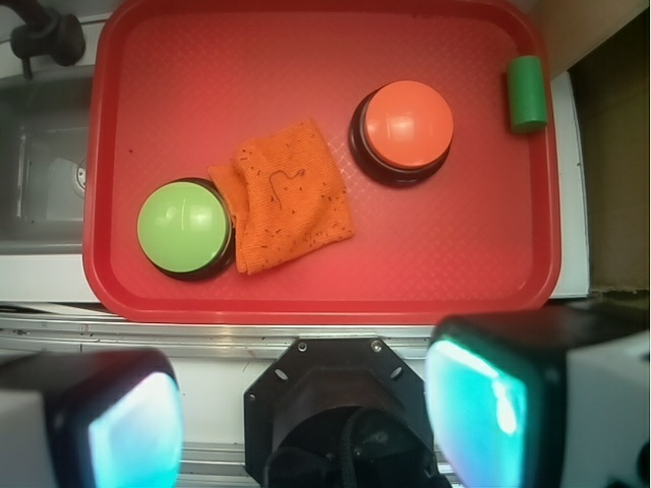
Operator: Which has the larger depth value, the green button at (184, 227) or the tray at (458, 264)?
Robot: Farther: the tray
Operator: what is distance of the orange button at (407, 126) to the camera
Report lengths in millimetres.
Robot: I'd estimate 260 millimetres.
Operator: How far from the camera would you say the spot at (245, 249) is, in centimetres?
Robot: About 24.6 centimetres from the camera.
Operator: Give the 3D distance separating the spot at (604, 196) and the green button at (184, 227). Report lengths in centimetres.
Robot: Looks like 37.0 centimetres.
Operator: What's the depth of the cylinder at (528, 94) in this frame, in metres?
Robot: Its depth is about 0.275 metres.
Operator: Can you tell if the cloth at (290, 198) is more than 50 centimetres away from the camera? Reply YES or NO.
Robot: NO
